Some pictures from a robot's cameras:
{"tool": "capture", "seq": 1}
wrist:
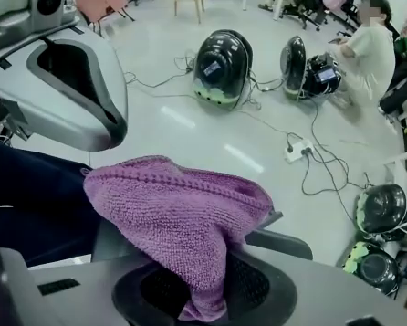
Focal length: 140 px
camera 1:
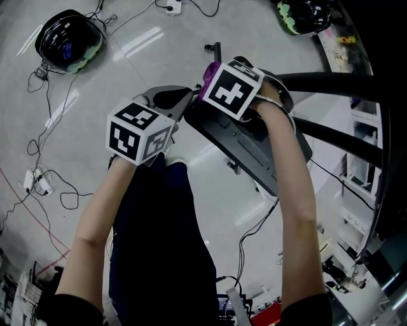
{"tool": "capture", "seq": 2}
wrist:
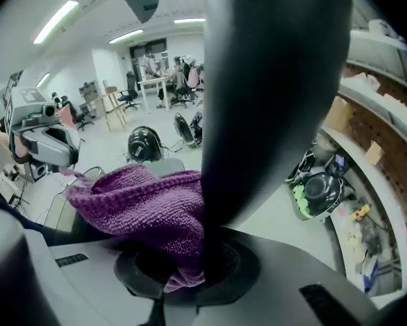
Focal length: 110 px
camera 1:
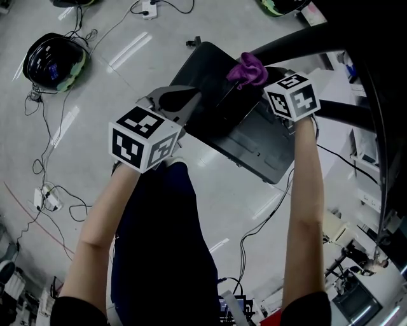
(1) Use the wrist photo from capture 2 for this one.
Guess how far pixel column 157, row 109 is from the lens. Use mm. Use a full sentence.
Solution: Pixel column 157, row 109 sits 2626 millimetres from the camera.
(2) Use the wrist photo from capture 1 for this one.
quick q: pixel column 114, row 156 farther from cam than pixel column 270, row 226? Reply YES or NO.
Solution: YES
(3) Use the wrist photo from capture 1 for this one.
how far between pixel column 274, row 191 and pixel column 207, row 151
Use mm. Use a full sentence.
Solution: Pixel column 274, row 191 and pixel column 207, row 151 sit about 455 millimetres from each other.
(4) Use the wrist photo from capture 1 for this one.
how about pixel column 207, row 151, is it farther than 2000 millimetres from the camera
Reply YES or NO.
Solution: NO
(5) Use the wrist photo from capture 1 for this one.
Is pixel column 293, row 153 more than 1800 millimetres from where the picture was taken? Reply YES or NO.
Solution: NO
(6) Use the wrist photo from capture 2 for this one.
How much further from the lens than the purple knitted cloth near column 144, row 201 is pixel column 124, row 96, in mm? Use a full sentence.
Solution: Relative to the purple knitted cloth near column 144, row 201, pixel column 124, row 96 is further back by 2397 millimetres.
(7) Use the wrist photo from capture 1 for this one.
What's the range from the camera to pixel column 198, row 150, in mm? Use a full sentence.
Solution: Looking through the camera, pixel column 198, row 150 is about 816 millimetres away.
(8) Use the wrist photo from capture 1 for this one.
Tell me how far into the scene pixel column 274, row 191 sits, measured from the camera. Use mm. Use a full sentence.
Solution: Relative to the camera, pixel column 274, row 191 sits at a depth of 724 millimetres.
